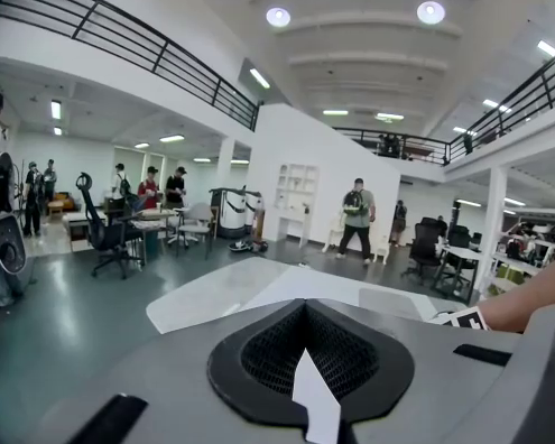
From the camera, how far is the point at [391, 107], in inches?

193.8

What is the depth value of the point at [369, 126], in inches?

240.1

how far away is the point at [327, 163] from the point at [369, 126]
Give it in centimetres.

485.3

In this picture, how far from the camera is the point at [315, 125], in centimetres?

348.5

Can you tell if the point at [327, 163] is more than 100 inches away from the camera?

Yes.

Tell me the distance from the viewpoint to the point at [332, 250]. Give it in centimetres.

350.8

